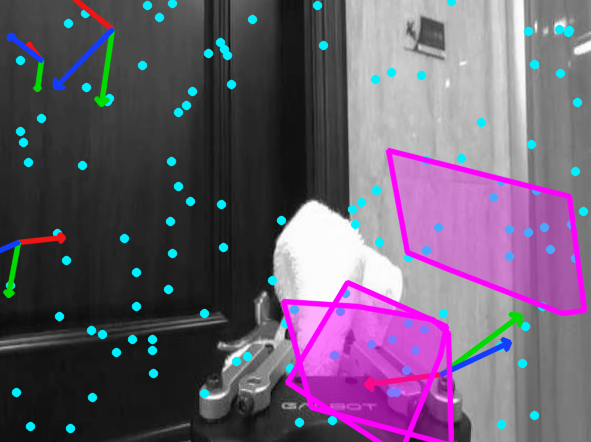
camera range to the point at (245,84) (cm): 69
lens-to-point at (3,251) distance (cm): 53
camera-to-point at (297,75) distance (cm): 68
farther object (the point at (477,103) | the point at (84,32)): point at (477,103)
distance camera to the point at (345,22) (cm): 65
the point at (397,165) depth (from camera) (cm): 72
